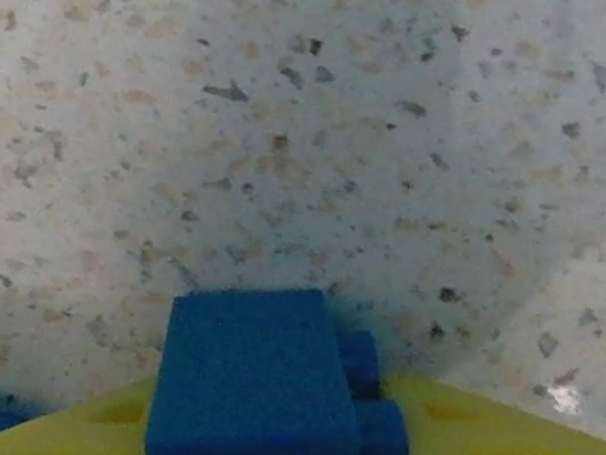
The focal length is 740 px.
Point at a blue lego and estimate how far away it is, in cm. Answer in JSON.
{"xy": [250, 437], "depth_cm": 6.6}
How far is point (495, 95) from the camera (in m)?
0.088
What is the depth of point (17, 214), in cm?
9.7
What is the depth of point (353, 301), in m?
0.095
